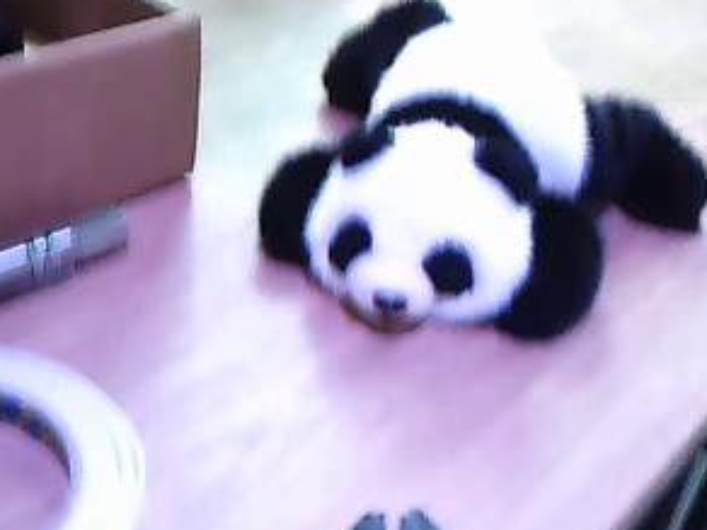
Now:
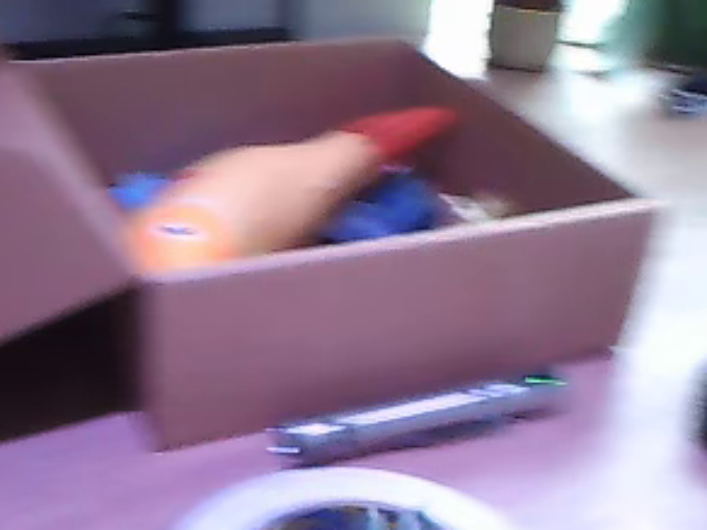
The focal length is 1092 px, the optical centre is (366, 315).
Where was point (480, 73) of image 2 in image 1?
out of view
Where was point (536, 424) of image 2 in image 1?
[104, 267]
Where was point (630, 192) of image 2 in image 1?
[163, 12]
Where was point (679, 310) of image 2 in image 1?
[242, 132]
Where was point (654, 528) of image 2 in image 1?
[230, 345]
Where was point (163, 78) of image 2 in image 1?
out of view
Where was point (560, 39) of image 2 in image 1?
out of view
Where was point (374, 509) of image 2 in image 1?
out of view
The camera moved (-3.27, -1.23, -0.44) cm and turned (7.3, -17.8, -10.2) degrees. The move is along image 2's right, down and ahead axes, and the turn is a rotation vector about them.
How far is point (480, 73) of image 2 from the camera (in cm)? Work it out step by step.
Match in image 1: out of view, so can't triangulate
Depth by eye ≈ 75.0 cm
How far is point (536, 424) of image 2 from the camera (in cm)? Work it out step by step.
Match in image 1: (104, 267)
Lens distortion: small
Without the rotation = (104, 267) rotated by (-7.3, 17.8, 10.2) degrees = (447, 392)
Shift in x = 447 − 536 = -89 px
Pixels from centre = 447 − 366 = 81 px
Depth = (focal length × move right − pixels from centre × move ahead) / shift = (1092 × (-3.27) − 81 × (-0.44)) / (-89) = (-3570.84 − (-35.64)) / (-89) = -3535.2 / (-89) = 39.7 cm
